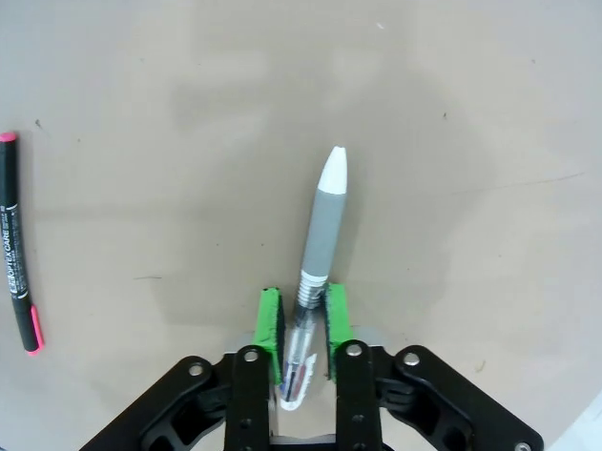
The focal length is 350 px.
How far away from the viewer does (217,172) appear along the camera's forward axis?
0.414ft

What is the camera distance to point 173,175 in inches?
4.94

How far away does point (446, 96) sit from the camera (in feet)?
0.384

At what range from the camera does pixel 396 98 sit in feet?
0.384

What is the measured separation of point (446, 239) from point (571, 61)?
0.105 metres

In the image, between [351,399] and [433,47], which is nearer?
[351,399]

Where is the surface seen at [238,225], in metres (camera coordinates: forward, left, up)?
(0.135, 0.024, 0.000)

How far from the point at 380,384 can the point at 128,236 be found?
11.4 cm

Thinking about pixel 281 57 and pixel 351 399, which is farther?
pixel 281 57

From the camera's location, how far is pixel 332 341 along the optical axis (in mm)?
109

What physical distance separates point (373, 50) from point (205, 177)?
0.077 meters

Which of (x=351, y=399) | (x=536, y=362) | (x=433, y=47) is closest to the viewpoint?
(x=351, y=399)

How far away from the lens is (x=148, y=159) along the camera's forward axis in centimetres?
12.2

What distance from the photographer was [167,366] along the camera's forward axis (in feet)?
0.550

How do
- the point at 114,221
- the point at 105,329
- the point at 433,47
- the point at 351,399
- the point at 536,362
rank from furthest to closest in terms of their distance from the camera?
1. the point at 536,362
2. the point at 105,329
3. the point at 114,221
4. the point at 433,47
5. the point at 351,399

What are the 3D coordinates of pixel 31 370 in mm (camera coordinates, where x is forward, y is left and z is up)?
(172, 186, -99)

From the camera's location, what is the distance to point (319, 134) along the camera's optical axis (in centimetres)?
12.2

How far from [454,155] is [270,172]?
73mm

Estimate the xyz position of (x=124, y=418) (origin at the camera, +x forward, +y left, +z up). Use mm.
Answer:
(74, 47, -51)

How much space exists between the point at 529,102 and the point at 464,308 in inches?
4.09

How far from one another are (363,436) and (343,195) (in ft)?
0.273

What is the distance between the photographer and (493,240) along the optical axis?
0.144 meters

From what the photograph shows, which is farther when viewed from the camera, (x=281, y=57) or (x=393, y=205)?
(x=393, y=205)
